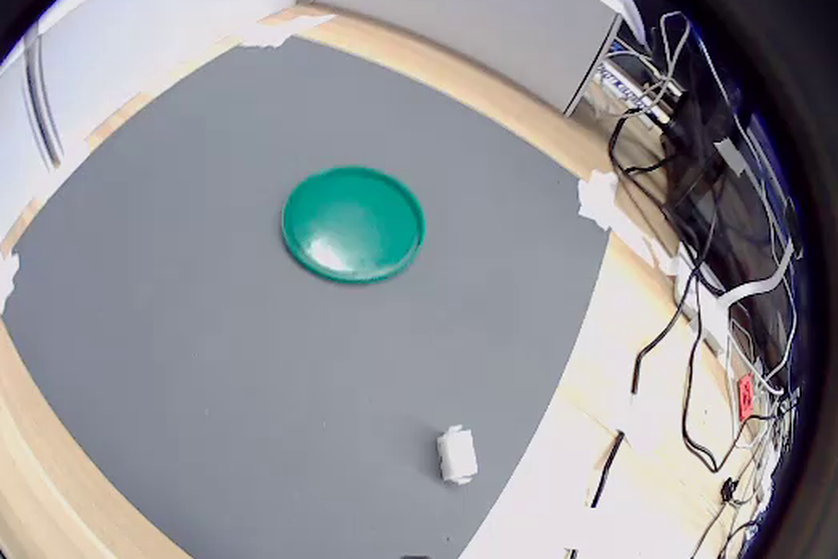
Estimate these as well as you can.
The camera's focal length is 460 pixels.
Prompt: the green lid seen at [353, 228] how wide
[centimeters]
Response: 8.6 cm

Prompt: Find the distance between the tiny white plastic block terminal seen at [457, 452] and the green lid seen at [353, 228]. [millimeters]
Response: 144 mm

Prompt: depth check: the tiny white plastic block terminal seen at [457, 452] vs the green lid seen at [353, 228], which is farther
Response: The green lid

